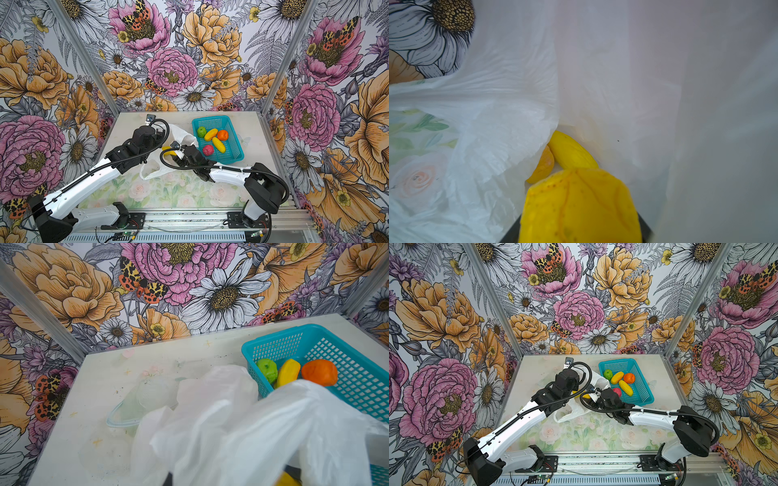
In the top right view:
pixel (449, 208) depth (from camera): 8.2 inches.
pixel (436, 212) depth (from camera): 8.0 inches.
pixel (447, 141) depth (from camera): 10.8 inches.
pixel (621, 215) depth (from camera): 2.3 inches.
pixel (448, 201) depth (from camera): 8.4 inches.
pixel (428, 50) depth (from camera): 15.1 inches.
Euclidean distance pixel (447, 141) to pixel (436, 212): 5.0 inches.
